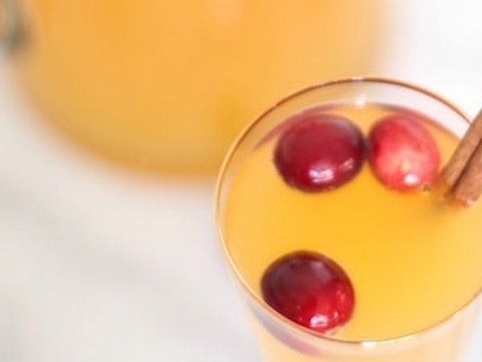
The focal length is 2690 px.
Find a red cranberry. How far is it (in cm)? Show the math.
Pixel: (310, 290)
Endpoints: (266, 270), (350, 311)
Size in pixels = √((350 − 266)² + (311 − 270)²) = 93 px
Physical size ≈ 1.9 cm
Distance from the camera = focal length × physical size / size in pixels = 2690 × 1.9 / 93 = 55.0 cm
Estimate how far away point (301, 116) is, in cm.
55.7
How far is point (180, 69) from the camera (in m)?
0.61
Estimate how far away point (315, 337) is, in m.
0.52
